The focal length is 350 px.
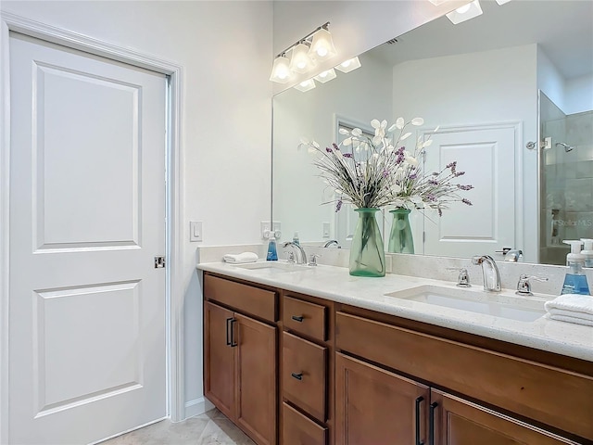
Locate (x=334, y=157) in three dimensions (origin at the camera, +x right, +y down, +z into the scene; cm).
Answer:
(19, -32, 175)

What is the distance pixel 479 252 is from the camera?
1442mm

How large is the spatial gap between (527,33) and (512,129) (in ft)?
1.19

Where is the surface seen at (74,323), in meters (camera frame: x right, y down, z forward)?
(-1.09, 0.49, 1.73)

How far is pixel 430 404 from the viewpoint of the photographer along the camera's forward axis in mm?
938

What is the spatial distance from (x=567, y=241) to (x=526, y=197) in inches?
8.1

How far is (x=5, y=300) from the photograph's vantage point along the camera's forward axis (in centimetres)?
154

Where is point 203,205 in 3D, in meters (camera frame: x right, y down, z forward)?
(-0.55, -0.10, 2.09)

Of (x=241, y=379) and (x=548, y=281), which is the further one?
(x=241, y=379)

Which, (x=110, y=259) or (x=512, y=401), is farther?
(x=110, y=259)

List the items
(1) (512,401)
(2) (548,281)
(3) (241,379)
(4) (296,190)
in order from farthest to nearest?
(4) (296,190) > (3) (241,379) > (2) (548,281) > (1) (512,401)

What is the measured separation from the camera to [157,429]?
6.23ft

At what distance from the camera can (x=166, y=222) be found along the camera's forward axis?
201 centimetres

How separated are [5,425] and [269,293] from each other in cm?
130

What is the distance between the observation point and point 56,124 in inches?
66.2

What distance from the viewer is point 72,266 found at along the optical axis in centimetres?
173

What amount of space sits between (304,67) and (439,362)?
6.03ft

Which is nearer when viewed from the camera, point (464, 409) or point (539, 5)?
point (464, 409)

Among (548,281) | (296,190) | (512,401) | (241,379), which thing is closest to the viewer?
(512,401)

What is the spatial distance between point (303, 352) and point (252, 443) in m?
0.81

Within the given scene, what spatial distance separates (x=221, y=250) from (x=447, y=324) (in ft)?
4.93

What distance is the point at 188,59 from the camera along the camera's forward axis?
6.69ft

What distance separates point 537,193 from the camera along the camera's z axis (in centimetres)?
129
